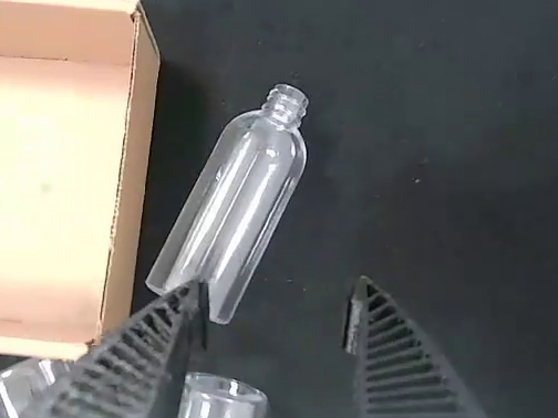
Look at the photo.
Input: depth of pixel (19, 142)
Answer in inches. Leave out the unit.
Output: 10.0
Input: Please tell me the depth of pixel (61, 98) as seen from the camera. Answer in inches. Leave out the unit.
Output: 10.1
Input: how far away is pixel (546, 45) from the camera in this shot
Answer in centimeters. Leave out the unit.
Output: 25.5
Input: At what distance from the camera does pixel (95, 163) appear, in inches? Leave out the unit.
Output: 9.9
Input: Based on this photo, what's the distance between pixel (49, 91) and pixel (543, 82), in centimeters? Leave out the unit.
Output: 24.6
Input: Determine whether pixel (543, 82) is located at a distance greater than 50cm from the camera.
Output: No
